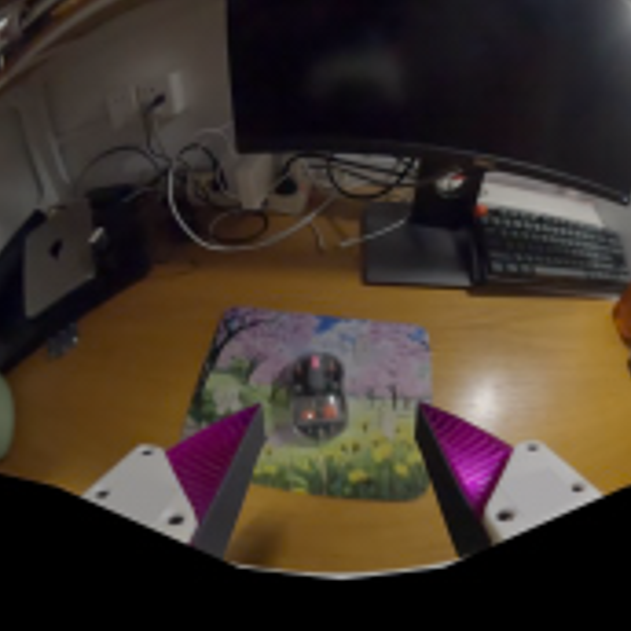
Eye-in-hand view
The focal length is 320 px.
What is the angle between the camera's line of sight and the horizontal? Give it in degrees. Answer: 54
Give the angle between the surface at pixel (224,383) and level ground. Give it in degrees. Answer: 1
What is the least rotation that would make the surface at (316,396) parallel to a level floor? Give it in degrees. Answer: 5
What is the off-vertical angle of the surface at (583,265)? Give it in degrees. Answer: 74
